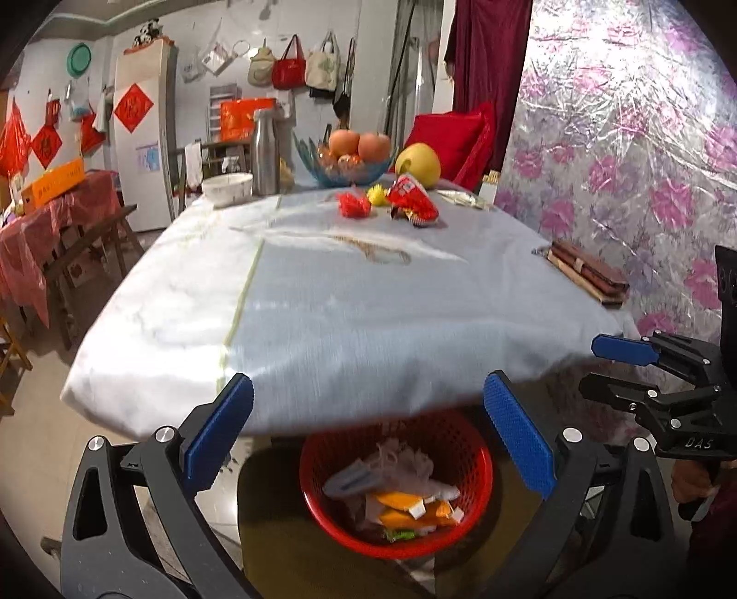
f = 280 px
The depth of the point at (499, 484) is 10.3 in.
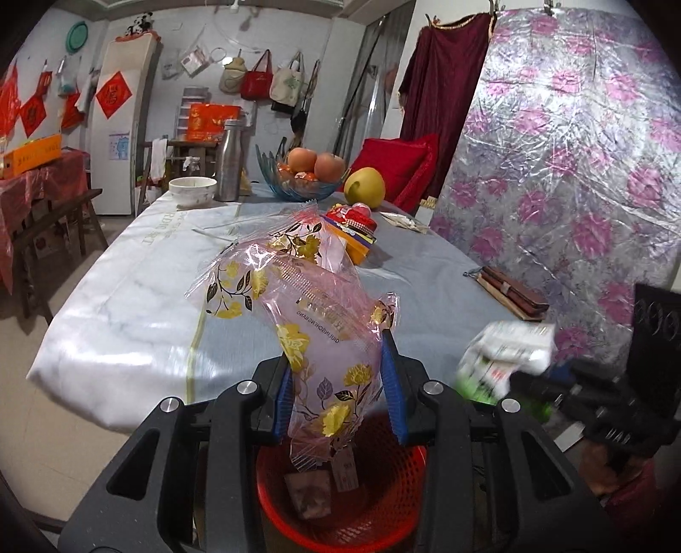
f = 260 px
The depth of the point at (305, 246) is 5.2 in.
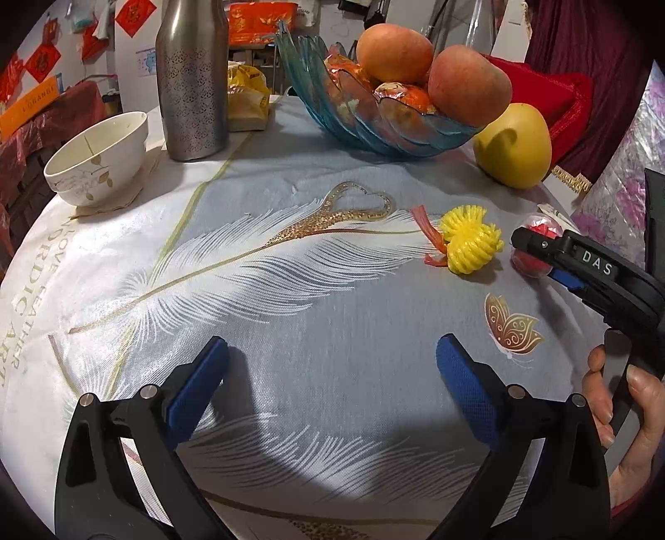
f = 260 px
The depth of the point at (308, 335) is 4.9 in.
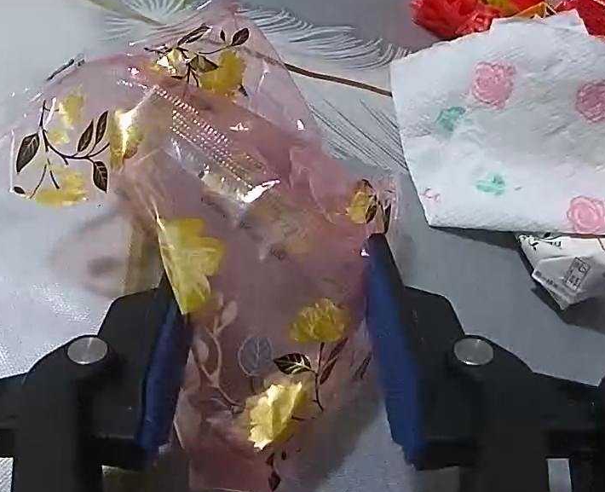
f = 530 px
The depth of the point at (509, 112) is 7.4 in.
